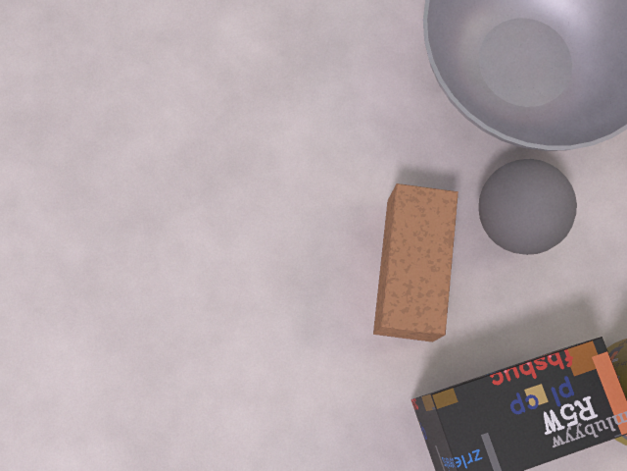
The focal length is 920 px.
Pick the nearer of point <595, 343> and point <568, 114>.
Point <595, 343>
Guess how far point <461, 344> is from the lens.
0.648 m
At what distance from the camera does the box located at <415, 263> appear?
0.610 m
From where this photo was taken, how far away is the ball located at <527, 206>?
0.605 m
Please report the distance between the lens and point <171, 63>.
0.681 m
The ball located at <527, 206> to point <461, 344>, how far?
0.112 m
the depth at point <220, 265>?
0.650 m
camera to point <622, 27> distance pls
0.679 m
